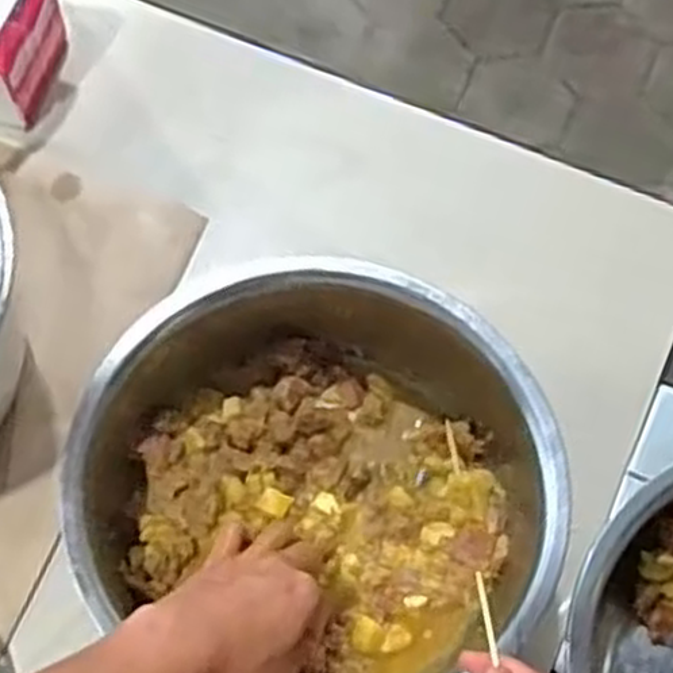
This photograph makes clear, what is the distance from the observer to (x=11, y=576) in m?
0.668

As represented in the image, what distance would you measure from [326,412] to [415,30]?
154.7 cm

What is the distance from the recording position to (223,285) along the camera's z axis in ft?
2.159

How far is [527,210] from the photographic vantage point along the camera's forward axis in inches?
32.34

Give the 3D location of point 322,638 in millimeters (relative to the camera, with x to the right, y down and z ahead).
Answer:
(-9, 196, 631)

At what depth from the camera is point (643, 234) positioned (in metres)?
0.819

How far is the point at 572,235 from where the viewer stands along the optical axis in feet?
2.681

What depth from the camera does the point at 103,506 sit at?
0.630 m

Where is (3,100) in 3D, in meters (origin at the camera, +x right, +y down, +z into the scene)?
(-0.252, -0.171, 0.801)

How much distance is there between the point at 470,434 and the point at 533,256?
18.4 cm

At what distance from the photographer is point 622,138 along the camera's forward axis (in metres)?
2.006

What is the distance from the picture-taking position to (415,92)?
2045 millimetres

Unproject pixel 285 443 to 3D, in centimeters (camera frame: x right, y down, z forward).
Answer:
(-3.5, 7.5, 68.5)

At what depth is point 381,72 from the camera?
2.055m
